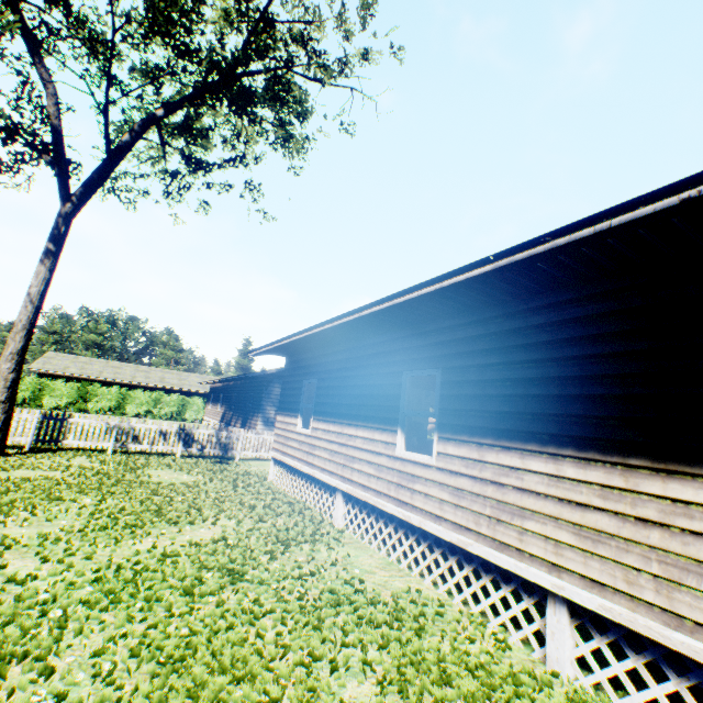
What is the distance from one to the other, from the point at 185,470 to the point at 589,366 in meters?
12.3

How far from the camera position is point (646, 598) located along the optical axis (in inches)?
127

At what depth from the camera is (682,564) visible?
121 inches

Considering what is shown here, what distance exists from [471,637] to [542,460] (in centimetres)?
223

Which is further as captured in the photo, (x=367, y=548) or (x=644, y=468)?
(x=367, y=548)

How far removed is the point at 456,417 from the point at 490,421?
0.64 meters

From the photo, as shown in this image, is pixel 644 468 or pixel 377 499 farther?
pixel 377 499

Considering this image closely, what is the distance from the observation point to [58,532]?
5.80 meters

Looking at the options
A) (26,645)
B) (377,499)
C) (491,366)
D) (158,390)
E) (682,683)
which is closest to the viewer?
(682,683)

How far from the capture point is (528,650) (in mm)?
4117

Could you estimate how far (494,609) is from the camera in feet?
16.4

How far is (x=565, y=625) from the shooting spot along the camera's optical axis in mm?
3744

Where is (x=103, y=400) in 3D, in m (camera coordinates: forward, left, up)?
(34.69, 24.44, -4.82)

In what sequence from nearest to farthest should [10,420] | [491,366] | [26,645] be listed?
[26,645]
[491,366]
[10,420]

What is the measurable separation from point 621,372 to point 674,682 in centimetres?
272

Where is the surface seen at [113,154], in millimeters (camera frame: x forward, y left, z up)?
(12945, 8758, 7262)

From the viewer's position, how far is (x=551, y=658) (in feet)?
12.4

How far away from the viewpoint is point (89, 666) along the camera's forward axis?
10.4 feet

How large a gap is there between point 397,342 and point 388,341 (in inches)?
12.8

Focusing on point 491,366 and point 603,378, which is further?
point 491,366

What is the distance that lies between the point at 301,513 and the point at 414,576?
12.0ft

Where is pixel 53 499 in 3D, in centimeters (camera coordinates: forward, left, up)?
(737, 625, -310)

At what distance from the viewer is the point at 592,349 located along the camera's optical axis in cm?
404
